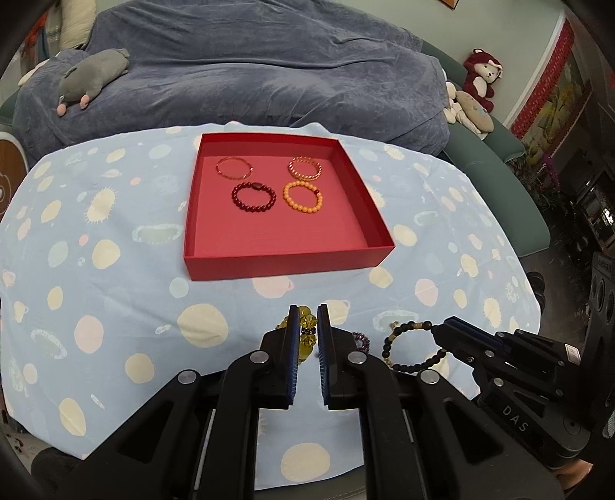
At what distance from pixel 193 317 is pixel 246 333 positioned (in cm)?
5.9

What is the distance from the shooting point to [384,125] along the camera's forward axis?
933 millimetres

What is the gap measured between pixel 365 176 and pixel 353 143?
0.420 feet

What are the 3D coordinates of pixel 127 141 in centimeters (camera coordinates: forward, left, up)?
(34.3, 37.0, 22.3)

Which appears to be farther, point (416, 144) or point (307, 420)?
point (416, 144)

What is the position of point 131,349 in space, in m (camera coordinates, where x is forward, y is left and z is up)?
(0.178, 0.183, -0.103)

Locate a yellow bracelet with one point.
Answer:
(305, 334)

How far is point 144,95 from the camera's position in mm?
582

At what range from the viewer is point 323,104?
81.7cm

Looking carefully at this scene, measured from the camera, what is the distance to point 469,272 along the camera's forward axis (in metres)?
0.366

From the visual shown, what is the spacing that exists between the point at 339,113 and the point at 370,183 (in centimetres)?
61.2

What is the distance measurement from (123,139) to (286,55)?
96.8 cm

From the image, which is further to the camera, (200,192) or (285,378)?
(200,192)

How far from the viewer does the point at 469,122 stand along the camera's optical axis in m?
1.298

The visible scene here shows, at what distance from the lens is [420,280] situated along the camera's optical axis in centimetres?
32.5

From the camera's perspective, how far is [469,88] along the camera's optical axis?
1341mm

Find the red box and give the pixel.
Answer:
[284,261]

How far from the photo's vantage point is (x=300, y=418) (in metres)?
0.190

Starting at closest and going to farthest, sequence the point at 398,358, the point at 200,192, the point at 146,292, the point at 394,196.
the point at 146,292, the point at 398,358, the point at 200,192, the point at 394,196
